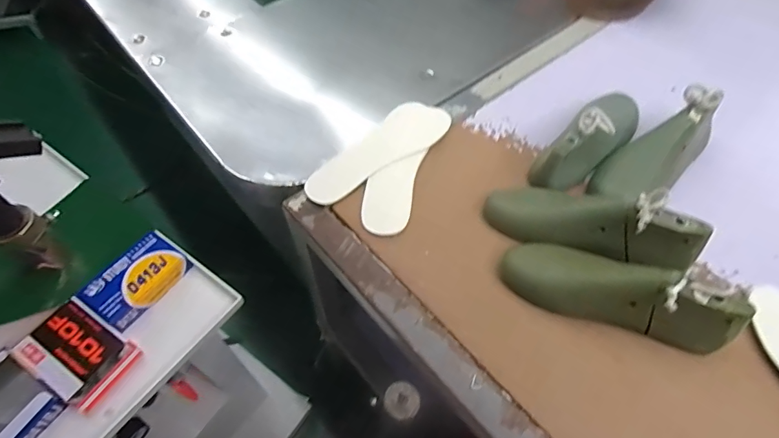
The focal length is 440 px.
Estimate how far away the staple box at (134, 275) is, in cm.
58.1
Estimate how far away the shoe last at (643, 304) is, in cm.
45.4
